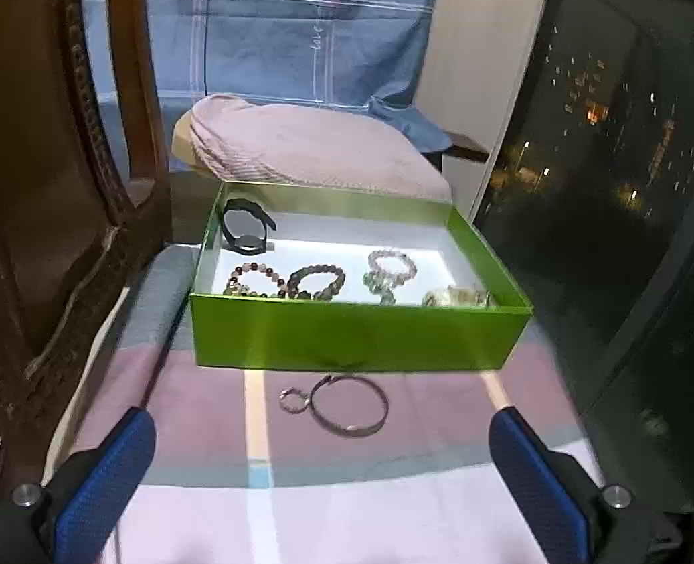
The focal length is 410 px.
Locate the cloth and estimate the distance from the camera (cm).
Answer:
[320, 536], 21.4 cm

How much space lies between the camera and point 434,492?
25.2 centimetres

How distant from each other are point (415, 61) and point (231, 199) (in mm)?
833

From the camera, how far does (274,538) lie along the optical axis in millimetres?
206

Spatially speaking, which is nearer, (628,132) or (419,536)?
(419,536)

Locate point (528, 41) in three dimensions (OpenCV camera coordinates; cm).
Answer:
(57.1, -74.1, 102.4)

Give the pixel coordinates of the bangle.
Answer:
(349, 406)

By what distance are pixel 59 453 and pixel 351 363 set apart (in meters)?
0.223

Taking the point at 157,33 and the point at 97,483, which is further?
the point at 157,33

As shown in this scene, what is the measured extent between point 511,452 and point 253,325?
220 millimetres

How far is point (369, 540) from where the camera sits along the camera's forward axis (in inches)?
8.54

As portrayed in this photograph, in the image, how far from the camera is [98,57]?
0.731 metres

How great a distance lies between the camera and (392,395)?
32.0 centimetres

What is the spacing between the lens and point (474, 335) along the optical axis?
1.070ft

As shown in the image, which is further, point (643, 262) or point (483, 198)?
point (483, 198)

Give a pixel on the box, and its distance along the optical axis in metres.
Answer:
[361, 339], 0.308 metres

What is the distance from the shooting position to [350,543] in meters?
0.213

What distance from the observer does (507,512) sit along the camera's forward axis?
24.3 cm

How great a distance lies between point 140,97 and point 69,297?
7.65 inches

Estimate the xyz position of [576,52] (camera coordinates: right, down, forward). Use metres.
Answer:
(0.666, -0.653, 0.906)
